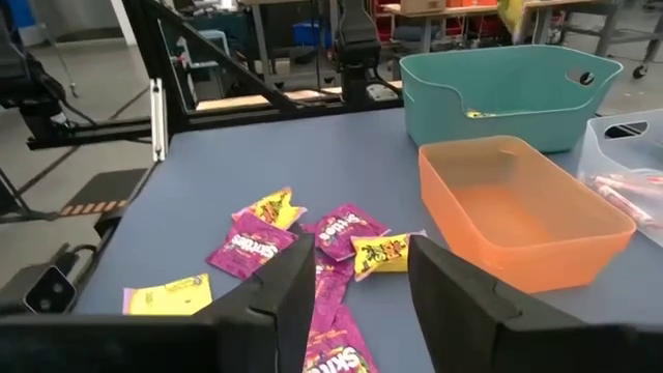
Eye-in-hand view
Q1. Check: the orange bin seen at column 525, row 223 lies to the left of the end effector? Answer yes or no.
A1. No

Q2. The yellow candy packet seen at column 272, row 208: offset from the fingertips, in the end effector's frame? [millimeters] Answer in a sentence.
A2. In the tool frame, the offset from the fingertips to the yellow candy packet seen at column 272, row 208 is 83 millimeters left, 107 millimeters down and 268 millimeters forward.

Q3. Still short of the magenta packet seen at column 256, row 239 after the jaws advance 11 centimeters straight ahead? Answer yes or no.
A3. Yes

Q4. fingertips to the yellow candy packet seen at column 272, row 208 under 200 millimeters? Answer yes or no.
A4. No

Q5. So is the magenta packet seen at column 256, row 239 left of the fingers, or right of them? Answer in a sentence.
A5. To center on the magenta packet seen at column 256, row 239, the arm must translate left.

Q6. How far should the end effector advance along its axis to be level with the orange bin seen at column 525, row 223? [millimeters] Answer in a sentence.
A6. In the pointing direction, the distance still to close between the jaws and the orange bin seen at column 525, row 223 is 239 millimeters.

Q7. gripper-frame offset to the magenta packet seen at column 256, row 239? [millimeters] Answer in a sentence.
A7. Using the gripper's own axes, the move from the fingertips to the magenta packet seen at column 256, row 239 is 94 millimeters left, 123 millimeters down and 222 millimeters forward.

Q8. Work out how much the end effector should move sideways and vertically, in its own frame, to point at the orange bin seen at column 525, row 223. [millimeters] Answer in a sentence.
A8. The sideways and vertical offset from the gripper's axis to the orange bin seen at column 525, row 223 is 202 millimeters right and 112 millimeters down.

